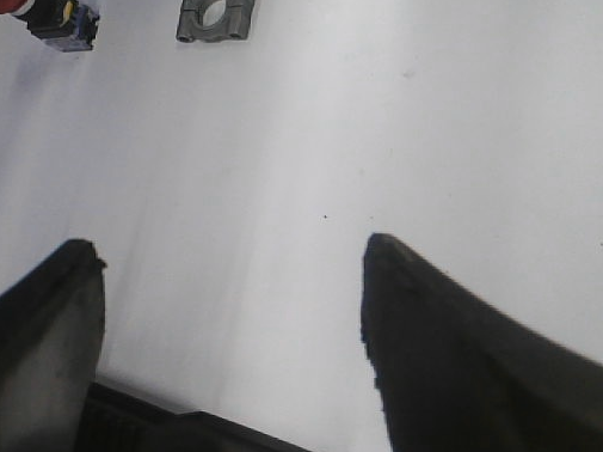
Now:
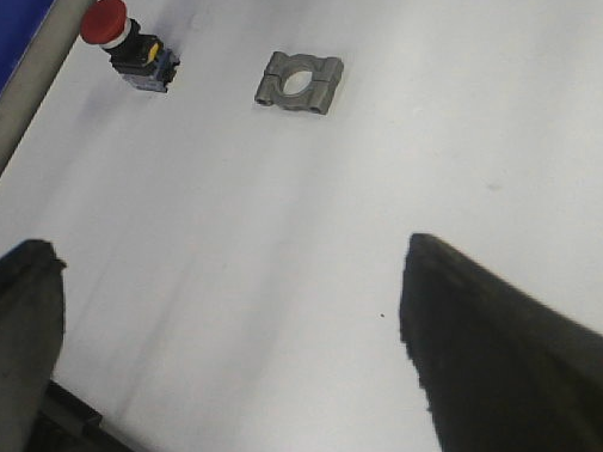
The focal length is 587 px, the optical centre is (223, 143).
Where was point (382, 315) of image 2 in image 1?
[325, 216]
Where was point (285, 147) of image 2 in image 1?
[214, 79]
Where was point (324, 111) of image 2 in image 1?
[244, 36]
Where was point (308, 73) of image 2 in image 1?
[223, 1]
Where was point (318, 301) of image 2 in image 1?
[266, 218]
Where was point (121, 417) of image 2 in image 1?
[105, 363]
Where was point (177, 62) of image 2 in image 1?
[97, 17]
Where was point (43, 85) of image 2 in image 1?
out of view
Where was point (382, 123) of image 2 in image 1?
[300, 36]
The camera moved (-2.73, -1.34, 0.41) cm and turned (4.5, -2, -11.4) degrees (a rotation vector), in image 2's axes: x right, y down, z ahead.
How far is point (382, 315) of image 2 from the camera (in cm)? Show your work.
In image 1: (325, 216)
Lens distortion: small
Without the rotation = (325, 216) rotated by (-4.5, 2, 11.4) degrees = (326, 285)
Disparity in x = 326 - 382 = -56 px
Pixels from centre = 326 - 223 = 103 px
Depth = (focal length * move right - pixels from centre * move ahead) / disparity = (587 * (-2.73) - 103 * 0.41) / (-56) = (-1602.51 - 42.23) / (-56) = -1644.74 / (-56) = 29.4 cm
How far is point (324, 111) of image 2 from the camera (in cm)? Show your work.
In image 1: (244, 36)
Lens distortion: small
Without the rotation = (244, 36) rotated by (-4.5, 2, 11.4) degrees = (280, 91)
Disparity in x = 280 - 324 = -44 px
Pixels from centre = 280 - 223 = 57 px
Depth = (focal length * move right - pixels from centre * move ahead) / disparity = (587 * (-2.73) - 57 * 0.41) / (-44) = (-1602.51 - 23.37) / (-44) = -1625.88 / (-44) = 37.0 cm
